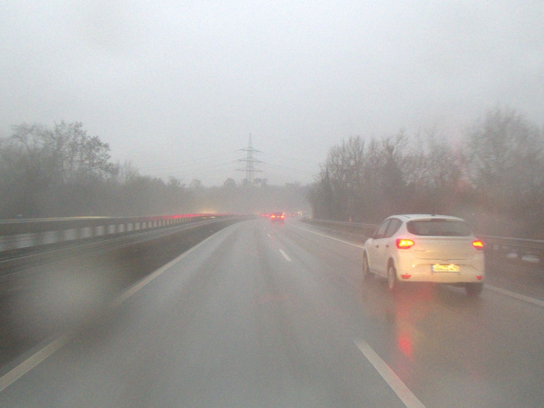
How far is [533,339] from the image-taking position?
9.91 meters

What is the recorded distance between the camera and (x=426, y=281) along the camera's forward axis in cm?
1010

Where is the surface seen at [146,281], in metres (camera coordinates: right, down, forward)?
(-2.64, 1.56, 12.71)

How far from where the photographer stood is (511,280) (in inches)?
402

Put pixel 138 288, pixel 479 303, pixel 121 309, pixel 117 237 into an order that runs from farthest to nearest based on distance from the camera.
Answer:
pixel 117 237 → pixel 138 288 → pixel 479 303 → pixel 121 309

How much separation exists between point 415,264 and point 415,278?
23cm

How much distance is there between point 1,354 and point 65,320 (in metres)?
2.04

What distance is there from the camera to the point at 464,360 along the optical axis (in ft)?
32.8

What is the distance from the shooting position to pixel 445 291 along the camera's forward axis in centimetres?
1001

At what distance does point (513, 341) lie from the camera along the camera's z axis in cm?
997

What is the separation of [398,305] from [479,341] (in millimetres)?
1436

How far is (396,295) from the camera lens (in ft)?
33.5

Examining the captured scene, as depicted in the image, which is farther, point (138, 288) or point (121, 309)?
point (138, 288)

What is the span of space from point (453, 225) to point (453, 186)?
621mm

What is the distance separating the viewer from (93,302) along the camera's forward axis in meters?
9.71

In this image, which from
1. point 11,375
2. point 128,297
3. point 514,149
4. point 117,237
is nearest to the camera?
point 11,375

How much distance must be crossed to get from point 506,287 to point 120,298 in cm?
654

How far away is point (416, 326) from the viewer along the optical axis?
10180mm

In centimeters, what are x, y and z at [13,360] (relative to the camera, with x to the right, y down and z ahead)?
(-257, 149, 598)

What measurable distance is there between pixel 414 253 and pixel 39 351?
6.36 meters

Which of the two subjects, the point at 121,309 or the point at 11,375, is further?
the point at 121,309

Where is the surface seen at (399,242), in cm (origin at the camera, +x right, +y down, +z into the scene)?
(243, 70, 1154)

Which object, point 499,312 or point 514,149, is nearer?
point 499,312
